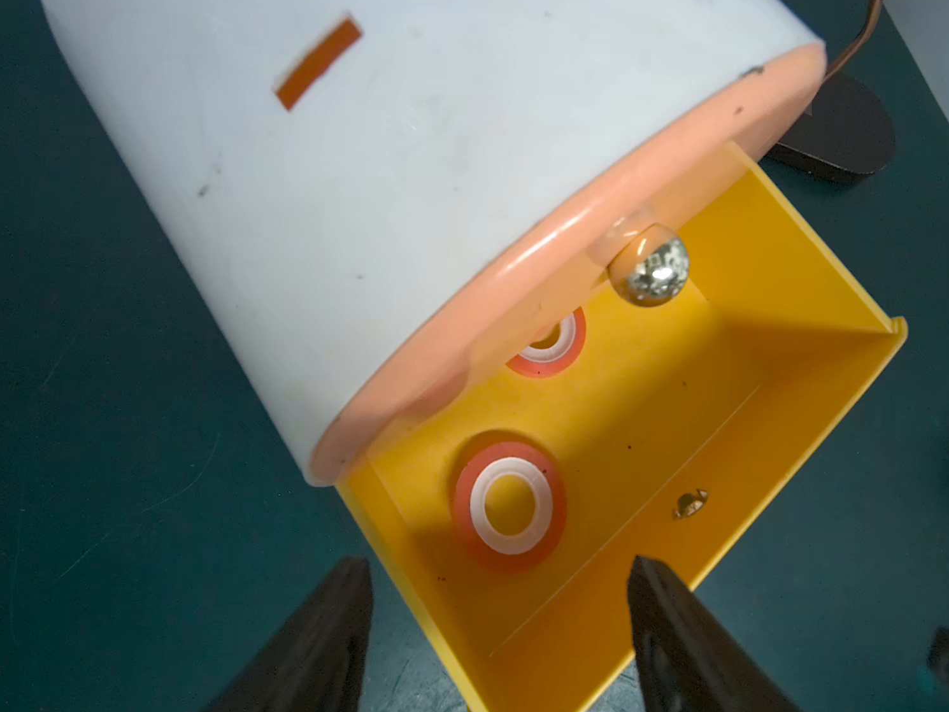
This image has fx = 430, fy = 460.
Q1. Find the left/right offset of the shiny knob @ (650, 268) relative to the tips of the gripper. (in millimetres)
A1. right: 42

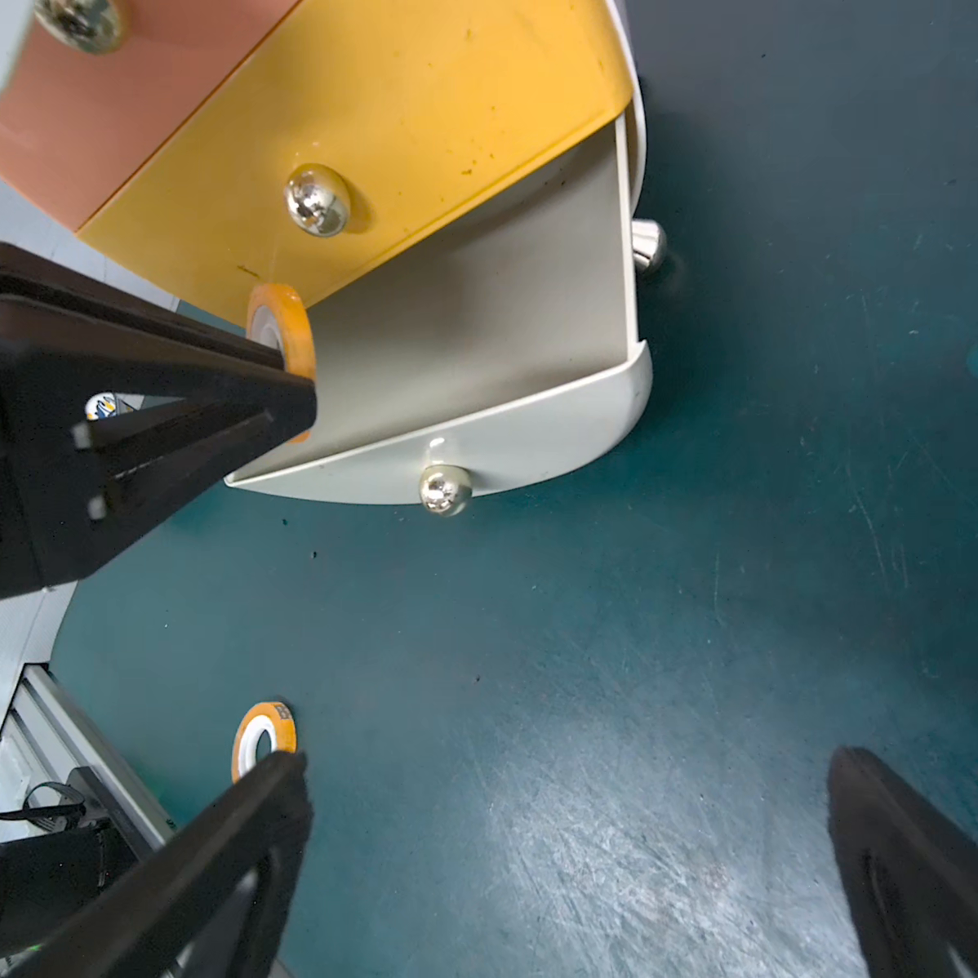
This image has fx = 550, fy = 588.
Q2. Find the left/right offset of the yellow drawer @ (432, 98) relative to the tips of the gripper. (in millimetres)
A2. left: 44

